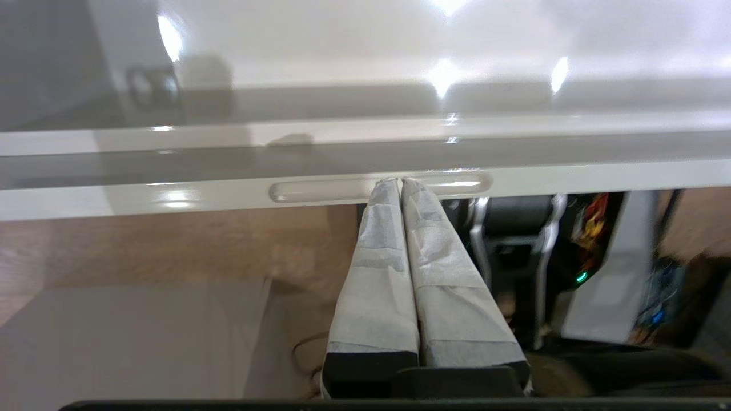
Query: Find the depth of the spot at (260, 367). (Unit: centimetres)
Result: 73.0
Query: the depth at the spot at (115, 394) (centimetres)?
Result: 65.1
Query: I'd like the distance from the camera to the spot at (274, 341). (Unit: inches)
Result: 32.8
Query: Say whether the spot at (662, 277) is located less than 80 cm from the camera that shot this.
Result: No.
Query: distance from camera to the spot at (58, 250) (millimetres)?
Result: 861
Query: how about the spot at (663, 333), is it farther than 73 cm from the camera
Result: Yes.
